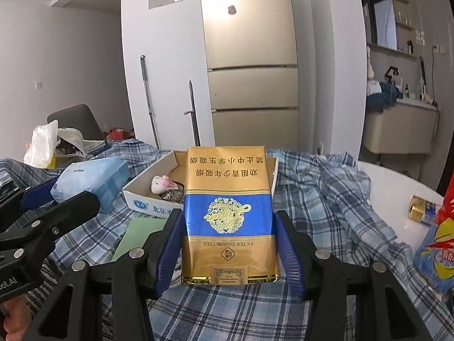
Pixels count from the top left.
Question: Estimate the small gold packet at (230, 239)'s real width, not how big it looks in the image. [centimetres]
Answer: 4.9 cm.

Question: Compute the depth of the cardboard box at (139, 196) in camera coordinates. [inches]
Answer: 11.9 in.

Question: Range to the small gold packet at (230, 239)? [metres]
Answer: 0.105 m.

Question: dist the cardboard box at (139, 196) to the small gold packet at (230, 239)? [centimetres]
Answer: 24.4 cm.

